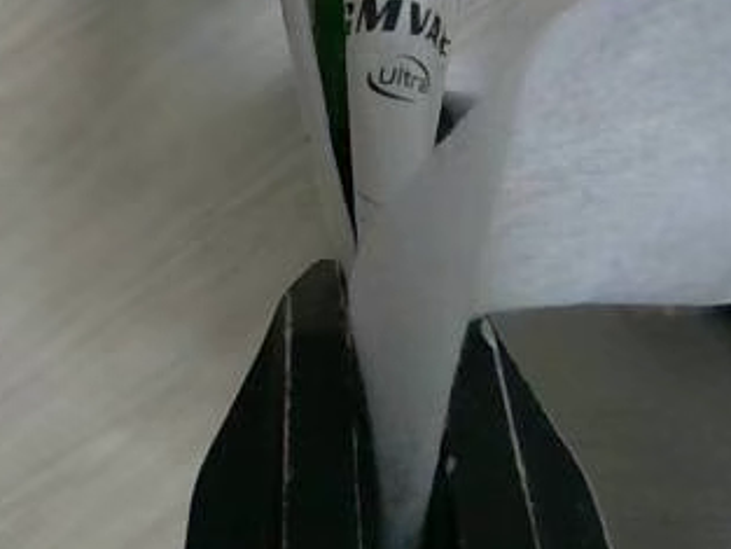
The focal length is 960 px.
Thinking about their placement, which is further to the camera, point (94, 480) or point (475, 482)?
point (94, 480)

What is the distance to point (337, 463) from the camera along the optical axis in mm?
74

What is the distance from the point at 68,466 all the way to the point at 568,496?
0.569 metres

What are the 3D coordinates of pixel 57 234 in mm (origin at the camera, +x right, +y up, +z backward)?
(-188, 24, -570)

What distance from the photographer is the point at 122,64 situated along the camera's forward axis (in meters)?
0.549

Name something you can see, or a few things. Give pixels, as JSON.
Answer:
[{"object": "white tissue", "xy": [697, 131]}]

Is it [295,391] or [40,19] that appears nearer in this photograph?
[295,391]

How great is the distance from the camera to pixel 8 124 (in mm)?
557

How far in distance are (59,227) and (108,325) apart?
6.7cm

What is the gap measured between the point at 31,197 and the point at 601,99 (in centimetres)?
53.7

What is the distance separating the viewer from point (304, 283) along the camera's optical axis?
0.088 metres

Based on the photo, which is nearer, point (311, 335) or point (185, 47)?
point (311, 335)

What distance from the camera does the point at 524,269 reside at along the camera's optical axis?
0.266 ft

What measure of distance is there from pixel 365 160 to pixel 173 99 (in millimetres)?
479

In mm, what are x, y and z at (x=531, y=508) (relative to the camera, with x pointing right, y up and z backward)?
(12, -17, -72)

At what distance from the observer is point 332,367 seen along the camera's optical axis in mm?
79

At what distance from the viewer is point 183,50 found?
548 millimetres

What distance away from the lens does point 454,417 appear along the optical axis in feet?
0.255
